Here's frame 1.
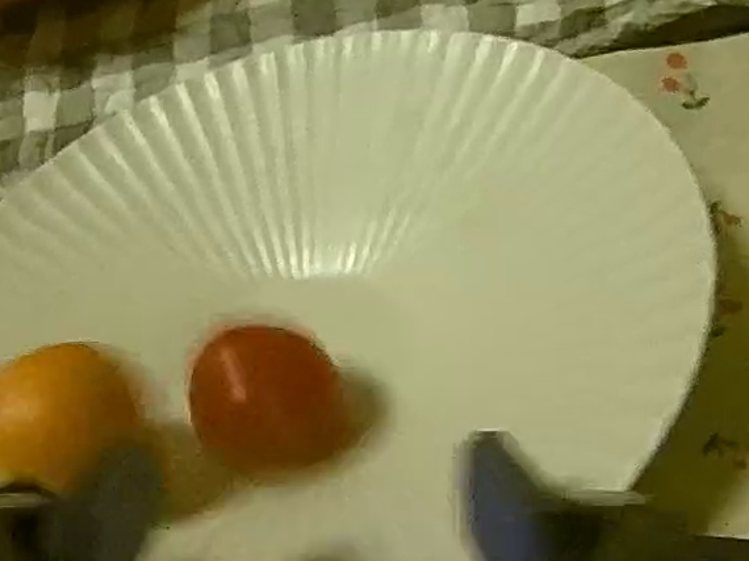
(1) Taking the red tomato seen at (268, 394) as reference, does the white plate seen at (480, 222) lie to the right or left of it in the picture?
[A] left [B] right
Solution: [B]
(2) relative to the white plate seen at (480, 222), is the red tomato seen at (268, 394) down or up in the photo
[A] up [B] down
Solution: [B]
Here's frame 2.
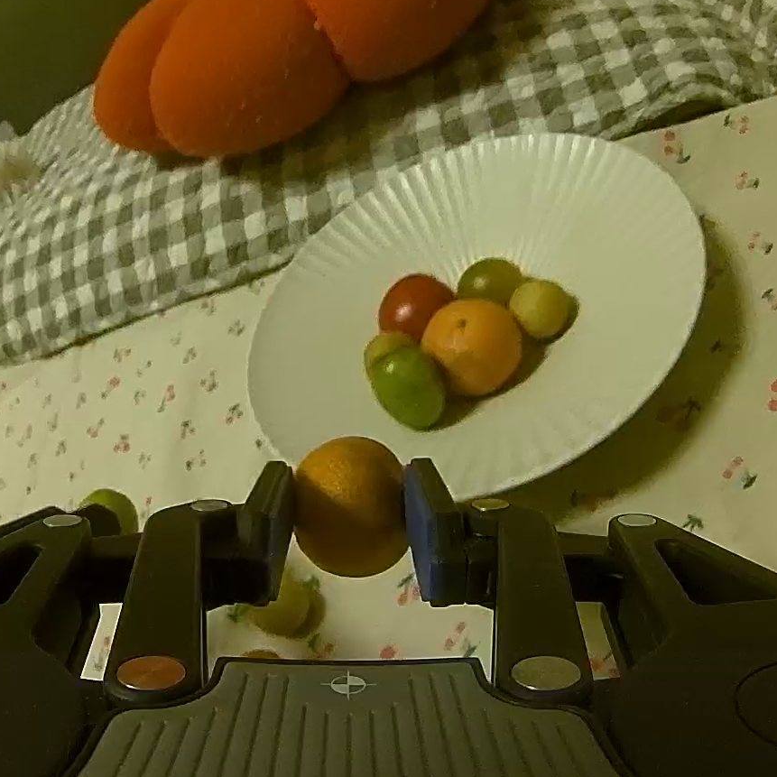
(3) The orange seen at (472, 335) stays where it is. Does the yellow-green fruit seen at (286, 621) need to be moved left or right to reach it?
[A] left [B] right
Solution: [B]
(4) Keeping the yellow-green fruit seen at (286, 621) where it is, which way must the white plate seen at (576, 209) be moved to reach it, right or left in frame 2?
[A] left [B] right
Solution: [A]
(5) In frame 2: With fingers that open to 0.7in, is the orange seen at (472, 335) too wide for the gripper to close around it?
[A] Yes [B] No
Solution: [A]
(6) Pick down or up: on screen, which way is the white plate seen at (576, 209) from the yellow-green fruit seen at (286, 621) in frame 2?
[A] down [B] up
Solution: [B]
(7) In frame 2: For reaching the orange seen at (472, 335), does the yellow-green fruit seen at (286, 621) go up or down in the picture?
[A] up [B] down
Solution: [A]
